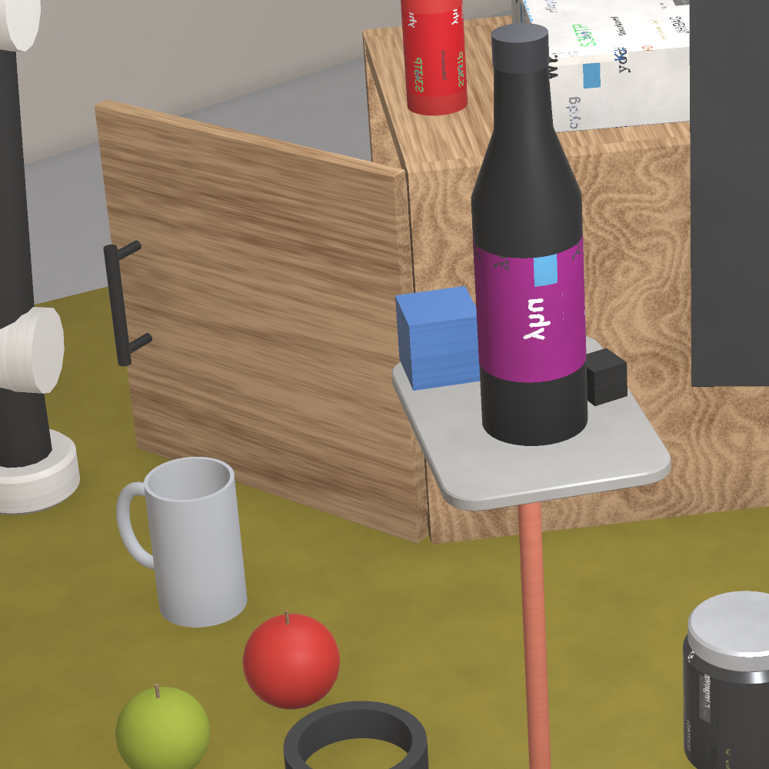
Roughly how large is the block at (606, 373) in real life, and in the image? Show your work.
Real size ≈ 3.2 cm
Opposite edges: (606, 348), (607, 401)
Apparent size = √((607 - 606)² + (401 - 348)²) = 53 px
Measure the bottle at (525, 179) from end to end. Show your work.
Real size ≈ 23.5 cm
Opposite edges: (520, 23), (534, 445)
Apparent size = √((534 - 520)² + (445 - 23)²) = 422 px
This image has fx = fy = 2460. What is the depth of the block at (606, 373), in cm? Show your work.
Depth = focal length × real size / apparent size = 2460 × 3.2 / 53 = 148.5 cm
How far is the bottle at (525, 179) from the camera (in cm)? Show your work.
Depth = focal length × real size / apparent size = 2460 × 23.5 / 422 = 137.0 cm
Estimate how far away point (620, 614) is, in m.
1.782
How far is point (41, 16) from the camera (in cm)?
477.5
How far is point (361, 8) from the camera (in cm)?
524.5
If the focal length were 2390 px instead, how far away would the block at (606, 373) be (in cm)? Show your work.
Depth = focal length × real size / apparent size = 2390 × 3.2 / 53 = 144.3 cm
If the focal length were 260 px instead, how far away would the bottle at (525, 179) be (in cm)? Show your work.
Depth = focal length × real size / apparent size = 260 × 23.5 / 422 = 14.5 cm
